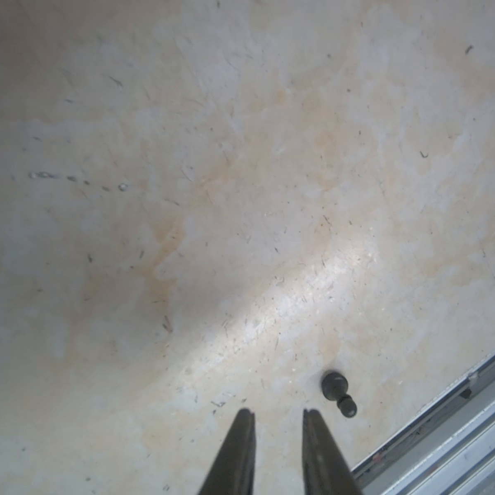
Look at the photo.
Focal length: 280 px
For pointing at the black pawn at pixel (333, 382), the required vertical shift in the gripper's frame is down.
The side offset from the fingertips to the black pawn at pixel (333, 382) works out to 4 centimeters right.
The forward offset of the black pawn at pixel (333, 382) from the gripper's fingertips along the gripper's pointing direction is 5 centimeters.
